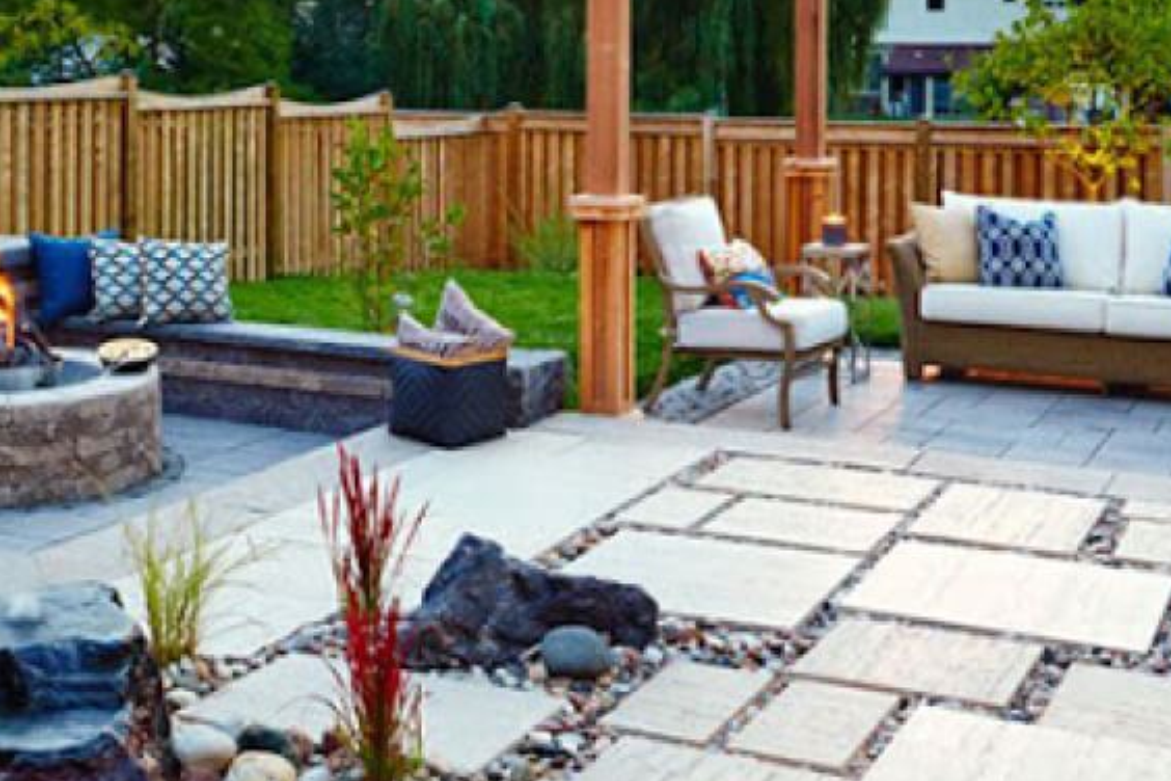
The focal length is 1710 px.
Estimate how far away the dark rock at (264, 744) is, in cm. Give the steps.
Edge pixels: (236, 740), (296, 753)
Real size ≈ 13.2 cm
Size in the image = √((296 − 236)² + (753 − 740)²) = 61 px
Depth = focal length × real size / size in the image = 1710 × 13.2 / 61 = 370.0 cm
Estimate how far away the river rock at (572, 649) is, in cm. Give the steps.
Edge pixels: (537, 653), (614, 653)
Real size ≈ 19.0 cm
Size in the image = 614 − 537 = 77 px
Depth = focal length × real size / size in the image = 1710 × 19.0 / 77 = 421.9 cm
